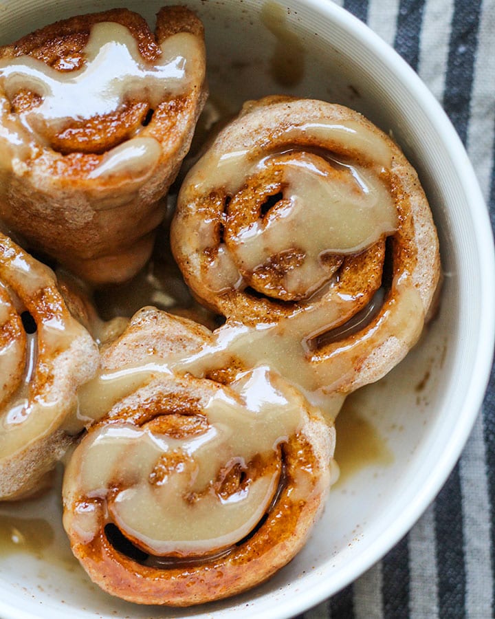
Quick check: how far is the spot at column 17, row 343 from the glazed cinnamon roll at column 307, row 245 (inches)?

~3.1 inches.

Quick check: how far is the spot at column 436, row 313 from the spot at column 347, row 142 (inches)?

~2.2 inches.

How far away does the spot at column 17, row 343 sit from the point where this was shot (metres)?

~0.290 metres.

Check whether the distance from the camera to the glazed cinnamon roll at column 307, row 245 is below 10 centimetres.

No.

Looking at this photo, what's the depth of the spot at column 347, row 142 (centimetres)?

~30.6 centimetres.

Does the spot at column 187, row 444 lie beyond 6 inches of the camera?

Yes.

